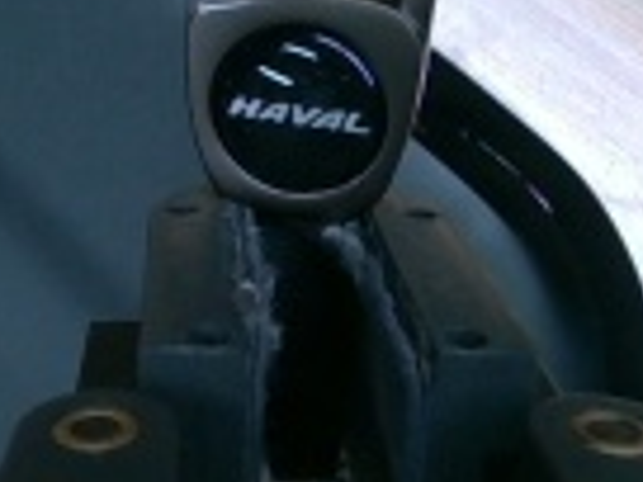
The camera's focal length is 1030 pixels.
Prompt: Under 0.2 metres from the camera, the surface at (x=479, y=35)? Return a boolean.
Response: false

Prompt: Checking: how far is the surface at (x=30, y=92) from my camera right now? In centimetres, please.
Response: Estimated at 25.9 centimetres.

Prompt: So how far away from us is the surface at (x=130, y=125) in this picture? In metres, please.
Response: That's 0.261 metres.

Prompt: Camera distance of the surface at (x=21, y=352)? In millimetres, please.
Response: Looks like 254 millimetres.

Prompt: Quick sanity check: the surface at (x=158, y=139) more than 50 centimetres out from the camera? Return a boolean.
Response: false

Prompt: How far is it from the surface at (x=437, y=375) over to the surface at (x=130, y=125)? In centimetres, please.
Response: Somewhere around 19.7 centimetres.

